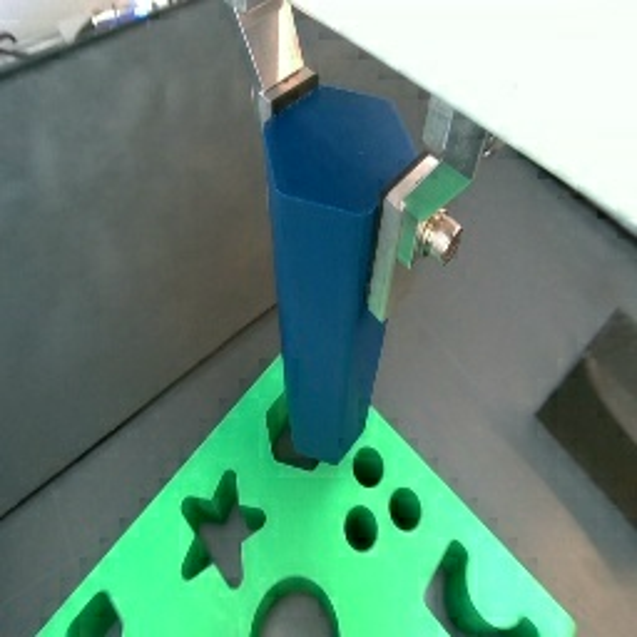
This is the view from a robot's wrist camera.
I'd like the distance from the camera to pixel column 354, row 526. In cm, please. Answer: 27.9 cm
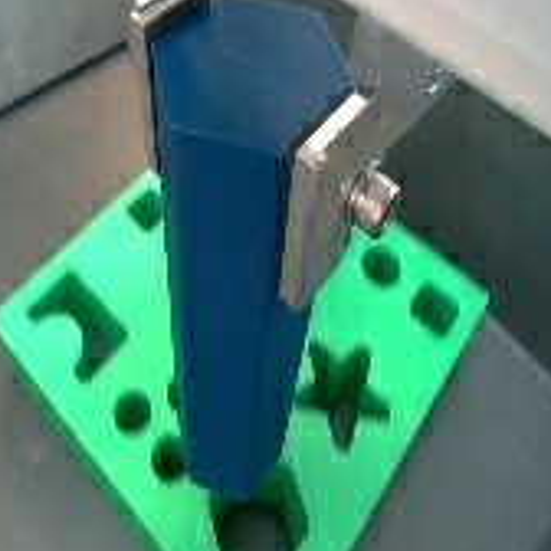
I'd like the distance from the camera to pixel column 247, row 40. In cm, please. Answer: 13.6 cm
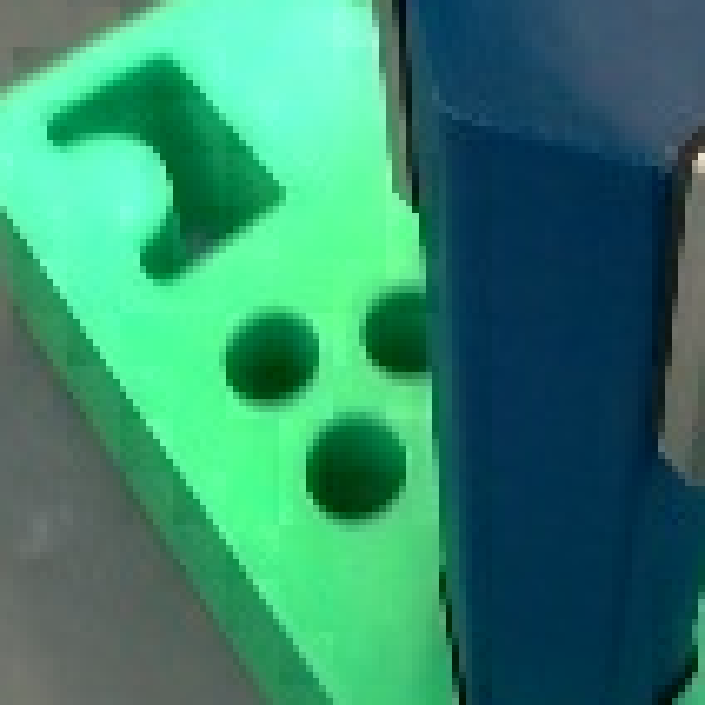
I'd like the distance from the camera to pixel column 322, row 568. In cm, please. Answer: 21.4 cm
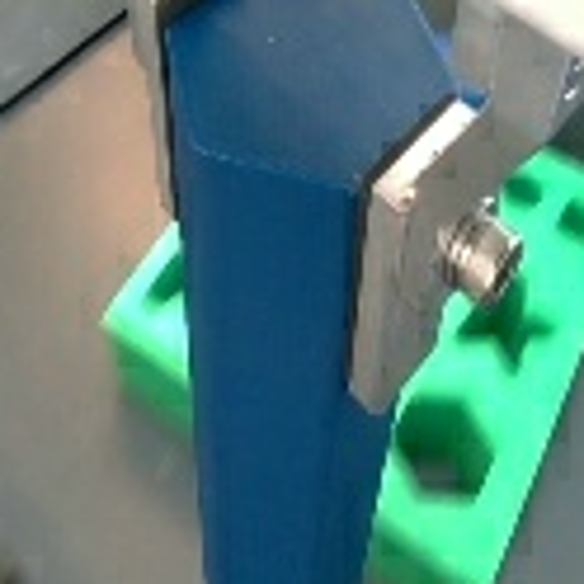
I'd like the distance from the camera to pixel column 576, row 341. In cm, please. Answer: 40.7 cm
